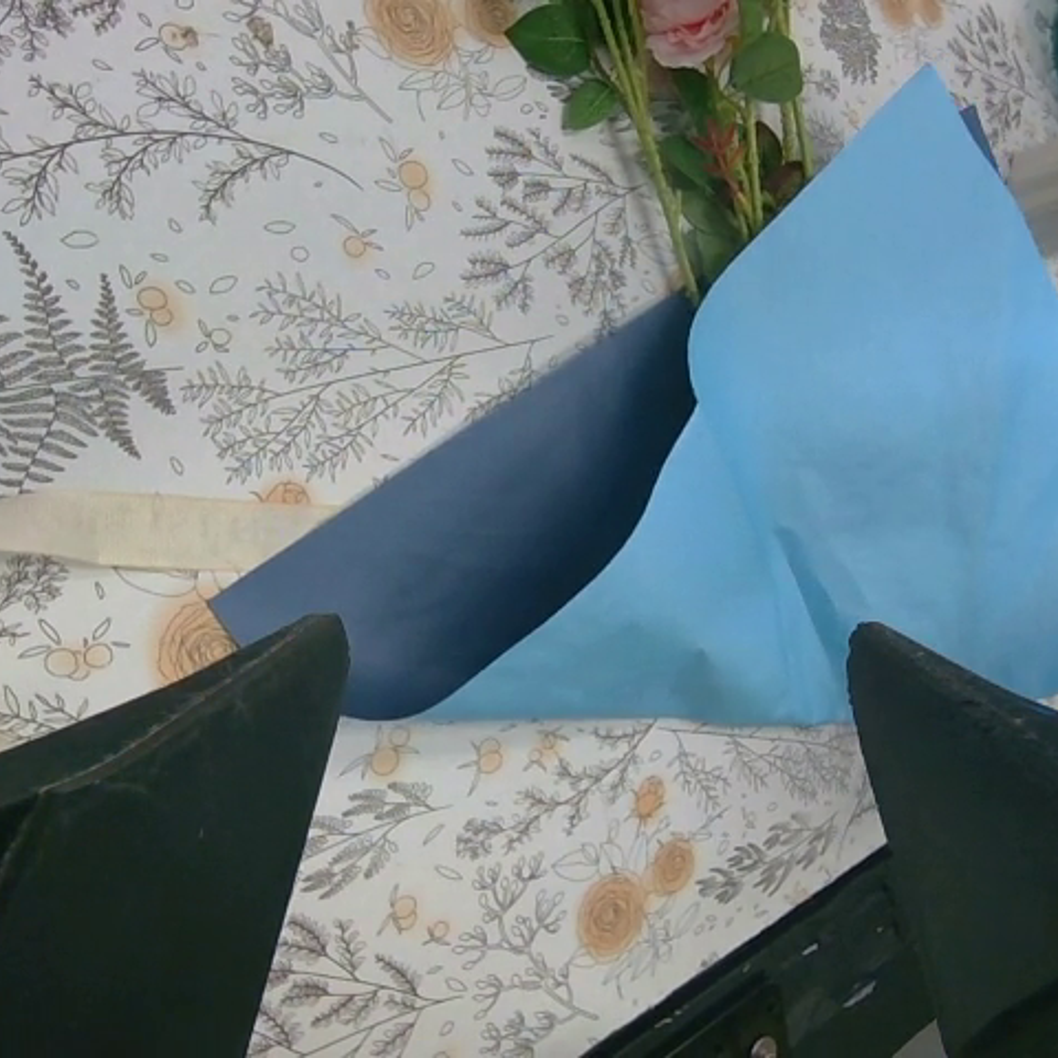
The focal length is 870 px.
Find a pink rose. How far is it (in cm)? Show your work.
Position in the image: (691, 42)
Edges: (646, 34), (735, 34)
Span in the image = 735 - 646 = 89 px
Physical span ≈ 4.1 cm
Depth = focal length * physical span / span in the image = 870 * 4.1 / 89 = 40.1 cm
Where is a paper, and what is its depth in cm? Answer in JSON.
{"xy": [907, 452], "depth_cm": 42.4}
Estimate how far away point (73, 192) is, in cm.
28.1
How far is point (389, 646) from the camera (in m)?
0.34
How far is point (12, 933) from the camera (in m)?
0.07
